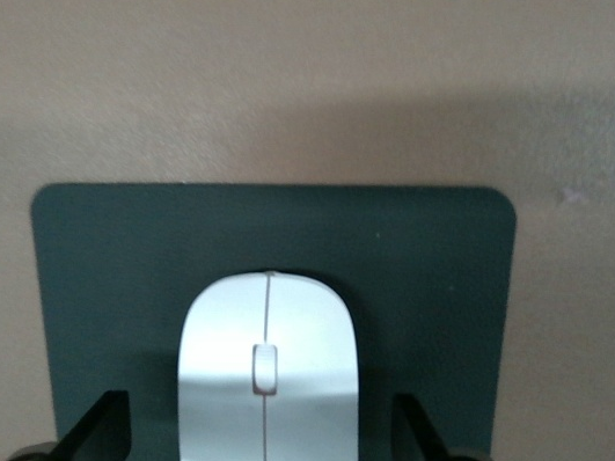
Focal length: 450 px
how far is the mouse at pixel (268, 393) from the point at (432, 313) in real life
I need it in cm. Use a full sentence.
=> A string stretched from the point at (432, 313) to the mouse at pixel (268, 393) would measure 6.1 cm.
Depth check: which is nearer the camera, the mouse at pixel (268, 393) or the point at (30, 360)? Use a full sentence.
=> Checking the mouse at pixel (268, 393) against the point at (30, 360), the one with less depth is the mouse at pixel (268, 393).
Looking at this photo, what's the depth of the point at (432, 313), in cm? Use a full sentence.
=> Seen from the camera, the point at (432, 313) lies at a depth of 15.2 cm.
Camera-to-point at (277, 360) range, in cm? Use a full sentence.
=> The camera is separated from the point at (277, 360) by 13.9 cm.
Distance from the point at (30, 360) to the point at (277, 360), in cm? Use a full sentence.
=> The straight-line distance between the point at (277, 360) and the point at (30, 360) is 10.2 cm.
